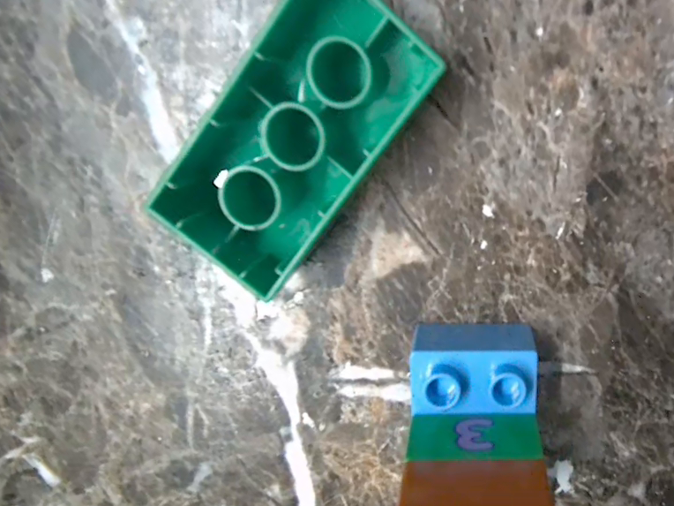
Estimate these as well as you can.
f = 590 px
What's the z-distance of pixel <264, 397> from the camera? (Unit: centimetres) 17.7 centimetres
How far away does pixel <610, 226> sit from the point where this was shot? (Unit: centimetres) 14.5 centimetres
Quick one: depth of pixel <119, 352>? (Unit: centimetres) 18.2 centimetres
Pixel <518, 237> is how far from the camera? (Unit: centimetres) 15.1 centimetres
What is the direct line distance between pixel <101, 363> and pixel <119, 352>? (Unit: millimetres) 6 millimetres
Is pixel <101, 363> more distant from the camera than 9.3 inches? no
